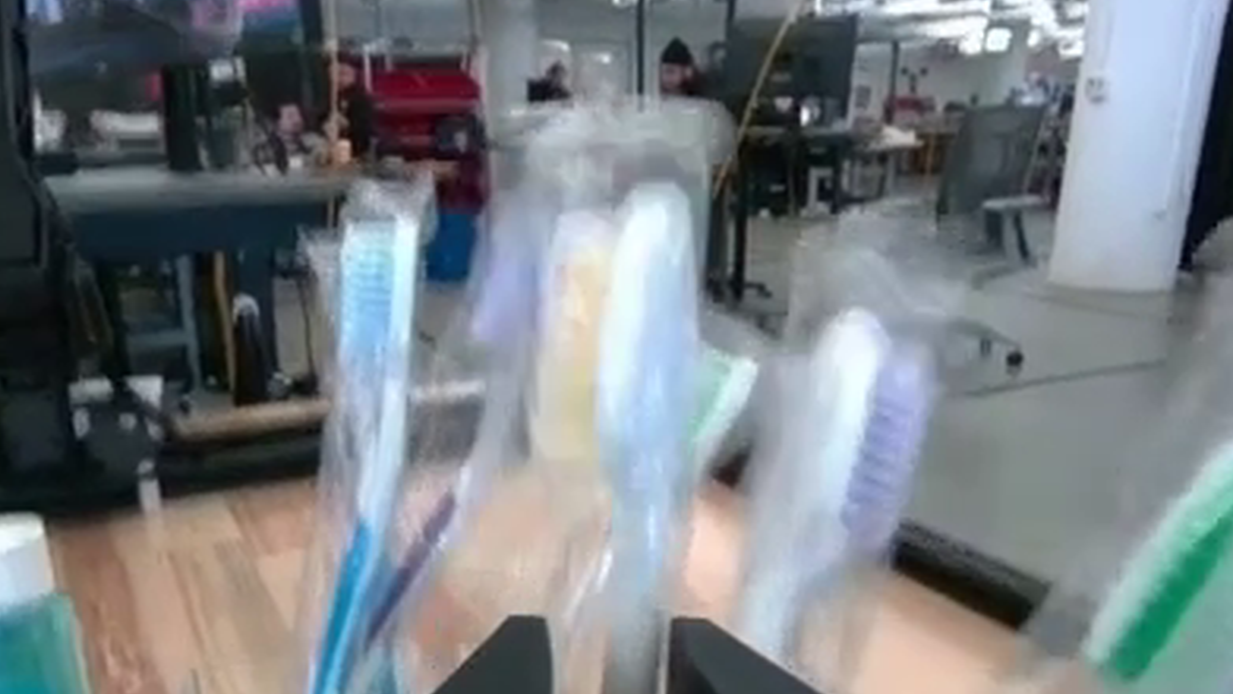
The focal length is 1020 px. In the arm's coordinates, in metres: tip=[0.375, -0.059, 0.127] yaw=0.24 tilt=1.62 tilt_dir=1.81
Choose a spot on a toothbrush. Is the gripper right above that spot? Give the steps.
Toothbrush: at (1180, 635)
Where the gripper would land: below the picture
Offset right in the picture: about 0.052 m
Offset up in the picture: about -0.013 m, ignoring height (the point only appears above the landing spot because of the viewpoint)
Picture right, in the arm's axes = (cos(yaw), sin(yaw)) = (cos(0.24), sin(0.24)) = (0.971, 0.238)
Picture up, in the arm's axes = (-sin(yaw), cos(yaw)) = (-0.238, 0.971)
Move = offset right * picture right + offset up * picture up = 0.052 * (0.971, 0.238) + (-0.013) * (-0.238, 0.971) = (0.054, 0.000) m
Target = tip + move = (0.375, -0.059) + (0.054, 0.000) = (0.429, -0.059) m
Distance to move = sqrt(0.054^2 + 0.000^2) = 0.054 m
Lined up (within 0.02 m)? 0.054 >= 0.02, so no
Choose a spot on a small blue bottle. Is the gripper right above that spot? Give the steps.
Small blue bottle: at (23, 635)
Where the gripper would land: below the picture
Offset right in the picture: about -0.158 m
Offset up in the picture: about 0.175 m
Picture right, in the arm's axes = (cos(yaw), sin(yaw)) = (cos(0.24), sin(0.24)) = (0.971, 0.238)
Picture up, in the arm's axes = (-sin(yaw), cos(yaw)) = (-0.238, 0.971)
Move = offset right * picture right + offset up * picture up = -0.158 * (0.971, 0.238) + 0.175 * (-0.238, 0.971) = (-0.195, 0.132) m
Target = tip + move = (0.375, -0.059) + (-0.195, 0.132) = (0.180, 0.073) m
Distance to move = sqrt((-0.195)^2 + 0.132^2) = 0.235 m
Lined up (within 0.02 m)? 0.235 >= 0.02, so no
